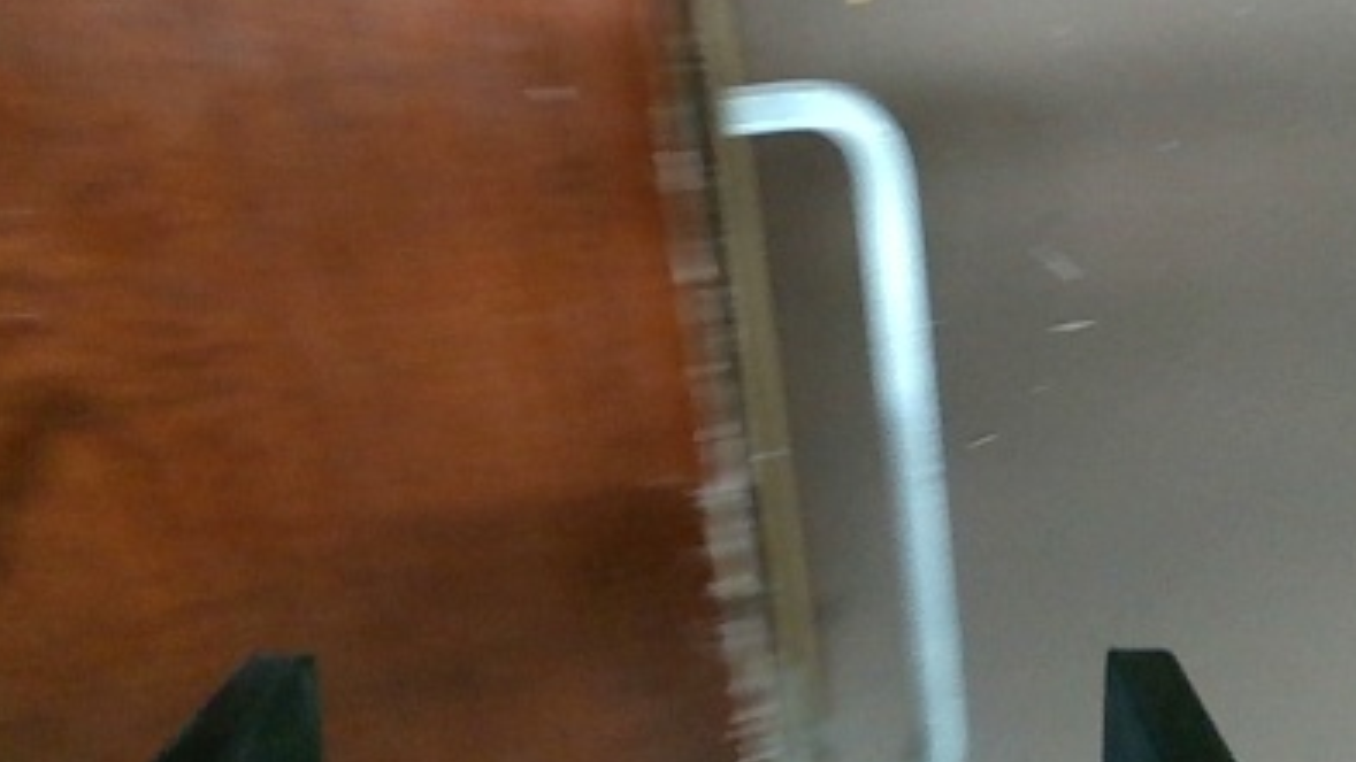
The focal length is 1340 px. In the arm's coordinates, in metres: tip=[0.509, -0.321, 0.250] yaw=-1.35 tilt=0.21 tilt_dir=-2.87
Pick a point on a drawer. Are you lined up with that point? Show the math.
Drawer: at (736, 394)
Spot straight below the gripper: (728, 494)
Error right in the image ≈ 0.002 m
Error up in the image ≈ 0.016 m
Image right, in the arm's axes = (cos(yaw), sin(yaw)) = (cos(-1.35), sin(-1.35)) = (0.219, -0.976)
Image up, in the arm's axes = (-sin(yaw), cos(yaw)) = (0.976, 0.219)
Move = error right * image right + error up * image up = 0.002 * (0.219, -0.976) + 0.016 * (0.976, 0.219) = (0.016, 0.002) m
Target = tip + move = (0.509, -0.321) + (0.016, 0.002) = (0.525, -0.319) m
Length of the move = sqrt(0.016^2 + 0.002^2) = 0.016 m
Lined up (within 0.02 m)? 0.016 < 0.02, so yes
